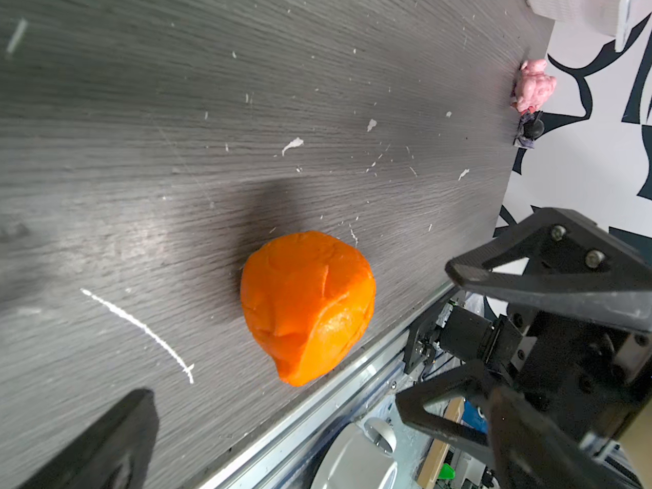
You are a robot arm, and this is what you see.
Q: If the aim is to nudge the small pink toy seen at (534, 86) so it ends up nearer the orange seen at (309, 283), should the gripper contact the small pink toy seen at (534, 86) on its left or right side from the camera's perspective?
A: right
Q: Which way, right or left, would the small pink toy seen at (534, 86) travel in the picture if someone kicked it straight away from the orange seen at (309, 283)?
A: right
